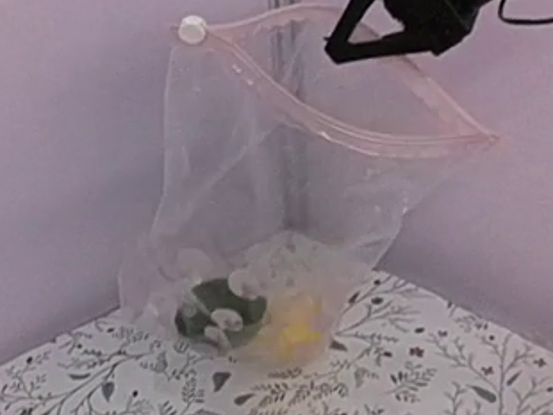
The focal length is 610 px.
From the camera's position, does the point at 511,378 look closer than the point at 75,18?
Yes

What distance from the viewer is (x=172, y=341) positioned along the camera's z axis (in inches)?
26.12

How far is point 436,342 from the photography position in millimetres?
632

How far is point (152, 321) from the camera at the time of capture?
27.63 inches

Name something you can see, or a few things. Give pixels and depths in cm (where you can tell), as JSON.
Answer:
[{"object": "lemon", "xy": [295, 328], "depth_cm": 61.0}, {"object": "bag", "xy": [252, 202]}]

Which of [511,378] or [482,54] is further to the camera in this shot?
[482,54]

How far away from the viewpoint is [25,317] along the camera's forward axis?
66.9 centimetres

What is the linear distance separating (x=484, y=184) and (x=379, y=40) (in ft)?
1.177

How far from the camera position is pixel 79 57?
2.101 ft

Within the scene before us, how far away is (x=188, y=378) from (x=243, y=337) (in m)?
0.072

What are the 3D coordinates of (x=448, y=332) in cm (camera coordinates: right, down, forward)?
(19.2, 13.6, 64.7)

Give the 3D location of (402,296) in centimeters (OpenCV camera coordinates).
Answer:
(15.3, 10.6, 72.0)

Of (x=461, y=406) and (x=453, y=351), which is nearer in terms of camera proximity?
(x=461, y=406)

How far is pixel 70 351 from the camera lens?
654mm

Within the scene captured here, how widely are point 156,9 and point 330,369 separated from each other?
0.457 m

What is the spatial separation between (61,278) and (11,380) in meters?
0.138

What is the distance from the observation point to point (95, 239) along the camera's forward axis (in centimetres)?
71.5

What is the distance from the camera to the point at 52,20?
605 mm
